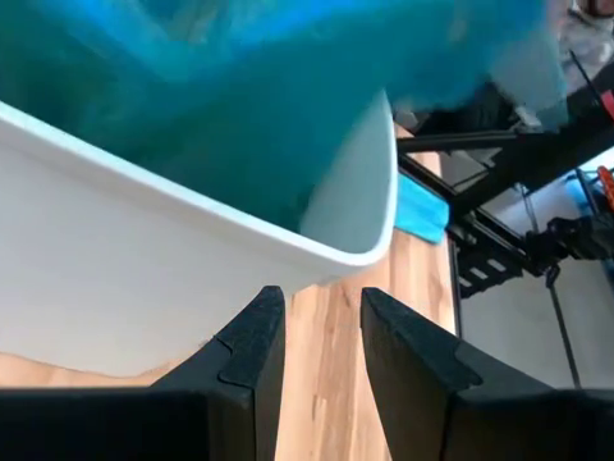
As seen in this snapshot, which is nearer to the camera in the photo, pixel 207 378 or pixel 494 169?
pixel 207 378

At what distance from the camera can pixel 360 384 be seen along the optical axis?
498 mm

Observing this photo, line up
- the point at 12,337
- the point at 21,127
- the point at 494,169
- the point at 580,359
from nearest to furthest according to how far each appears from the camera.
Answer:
the point at 21,127
the point at 12,337
the point at 494,169
the point at 580,359

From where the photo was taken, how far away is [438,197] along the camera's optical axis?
76.9 centimetres

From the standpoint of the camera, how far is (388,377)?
8.7 centimetres

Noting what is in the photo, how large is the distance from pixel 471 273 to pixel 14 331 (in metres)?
0.827

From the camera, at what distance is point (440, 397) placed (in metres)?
0.065

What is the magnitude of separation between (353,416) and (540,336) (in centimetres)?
212.7

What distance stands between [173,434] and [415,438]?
55 mm

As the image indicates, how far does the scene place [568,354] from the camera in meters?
2.294

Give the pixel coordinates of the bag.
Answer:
(227, 88)

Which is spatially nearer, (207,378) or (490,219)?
(207,378)

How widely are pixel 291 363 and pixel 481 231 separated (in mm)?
529

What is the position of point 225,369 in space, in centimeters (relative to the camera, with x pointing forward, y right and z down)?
(6.2, -1.2, 2.1)

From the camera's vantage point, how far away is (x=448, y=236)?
30.52 inches

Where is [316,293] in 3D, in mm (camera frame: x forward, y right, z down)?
(530, 12, 81)

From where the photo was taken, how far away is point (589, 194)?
3.269 m

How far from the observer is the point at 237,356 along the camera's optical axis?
6.7 cm
